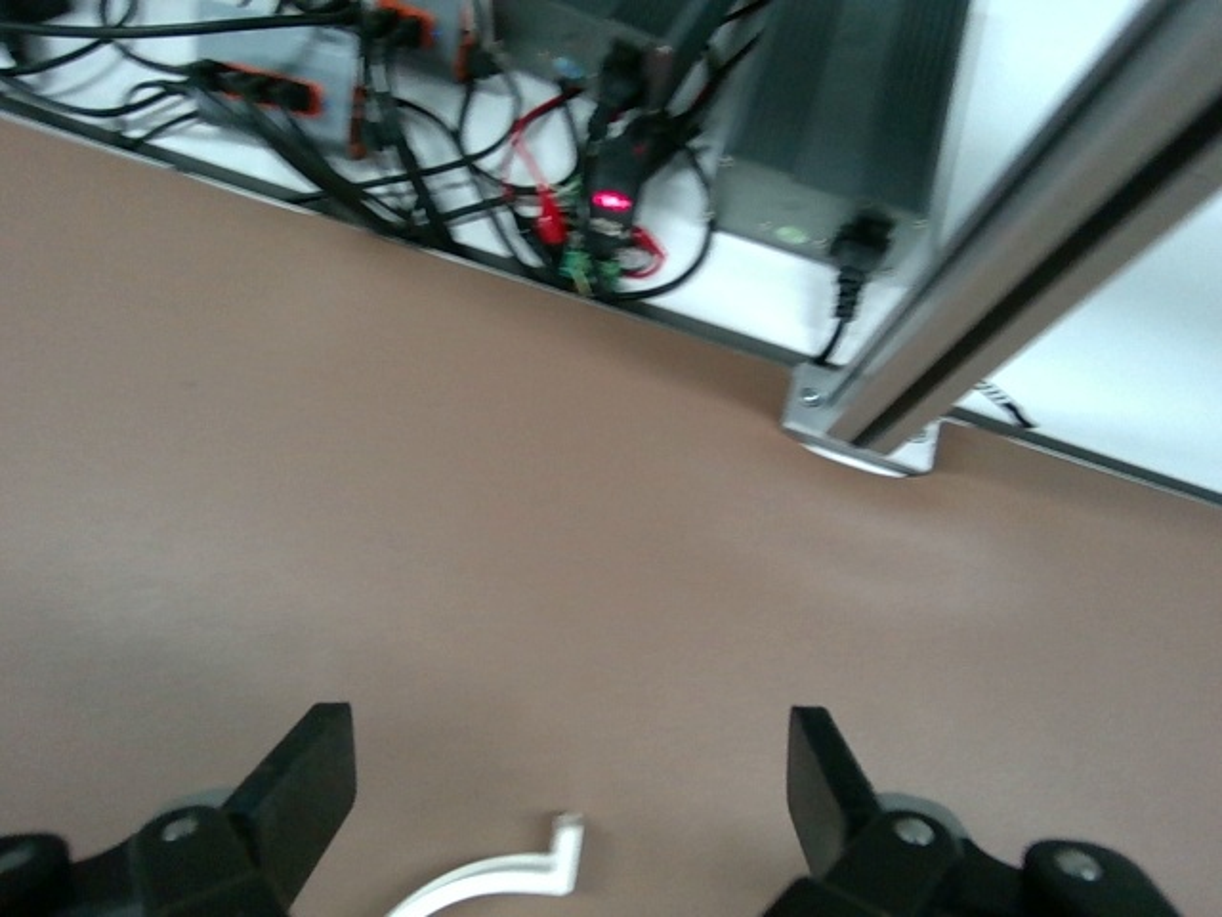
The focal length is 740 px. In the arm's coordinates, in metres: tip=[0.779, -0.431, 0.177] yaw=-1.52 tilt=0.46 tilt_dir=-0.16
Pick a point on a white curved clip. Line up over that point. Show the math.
White curved clip: pixel (524, 874)
Spot straight below the gripper: (557, 749)
Gap right in the image ~ -0.013 m
Gap up in the image ~ -0.047 m
Image right, in the arm's axes = (cos(yaw), sin(yaw)) = (cos(-1.52), sin(-1.52)) = (0.051, -0.999)
Image up, in the arm's axes = (-sin(yaw), cos(yaw)) = (0.999, 0.051)
Move = gap right * image right + gap up * image up = -0.013 * (0.051, -0.999) + (-0.047) * (0.999, 0.051) = (-0.048, 0.011) m
Goal = tip + move = (0.779, -0.431) + (-0.048, 0.011) = (0.731, -0.420) m
Distance to move = sqrt((-0.048)**2 + 0.011**2) = 0.049 m
Lined up before moving (within 0.02 m)? 0.049 >= 0.02, so no
